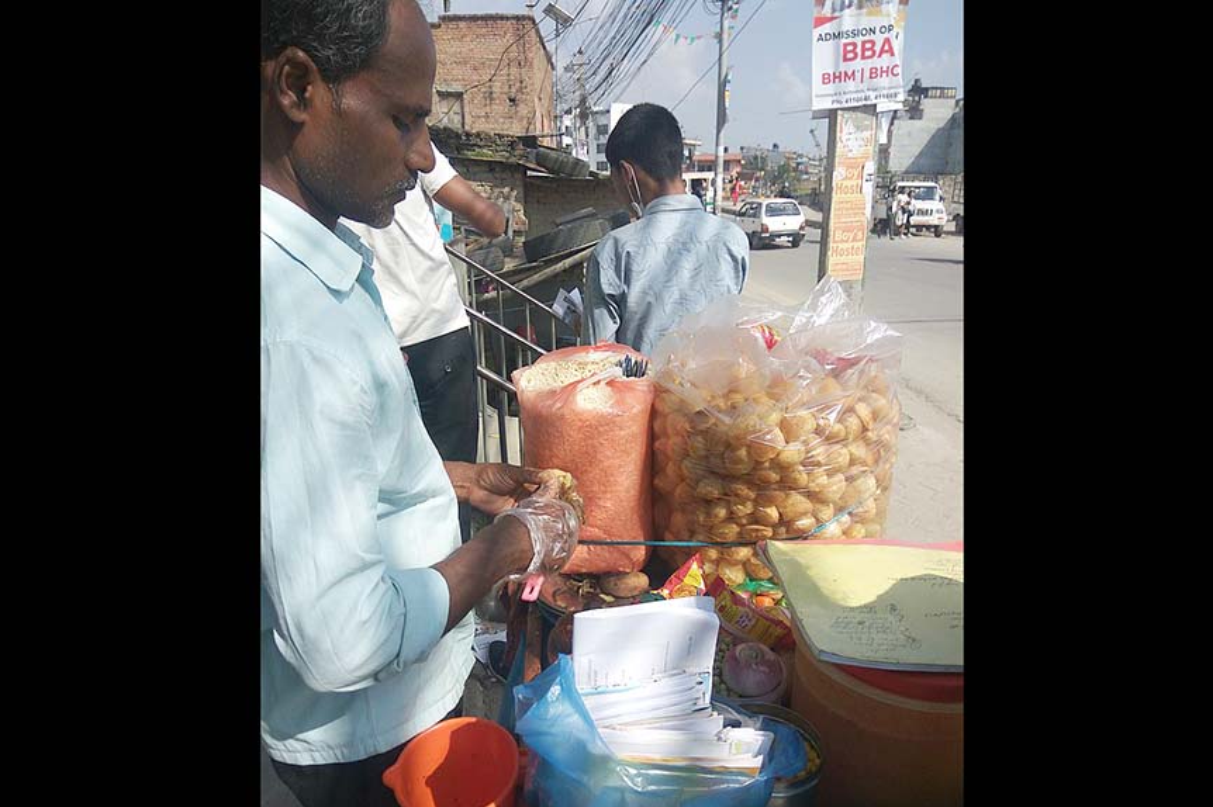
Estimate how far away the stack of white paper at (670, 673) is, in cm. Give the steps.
Edges: (598, 733), (769, 733)
True size ~ 23.6 cm
Size in the image = 769 - 598 = 171 px
Focal length ~ 800 px
Distance from the camera = focal length * true size / size in the image = 800 * 23.6 / 171 = 110.4 cm
